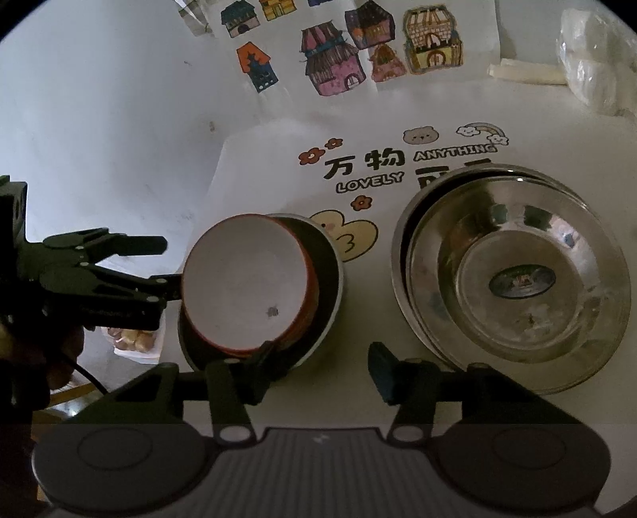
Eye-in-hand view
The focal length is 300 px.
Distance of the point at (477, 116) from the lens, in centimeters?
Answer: It's about 26.7 centimeters away.
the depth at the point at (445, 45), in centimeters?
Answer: Roughly 27.7 centimeters.
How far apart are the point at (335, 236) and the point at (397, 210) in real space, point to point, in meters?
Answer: It's about 0.057 meters.
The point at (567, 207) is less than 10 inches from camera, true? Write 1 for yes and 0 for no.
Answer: 1
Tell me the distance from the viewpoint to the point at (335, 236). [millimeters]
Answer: It's about 249 millimeters away.
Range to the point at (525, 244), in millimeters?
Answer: Somewhere near 175 millimeters.
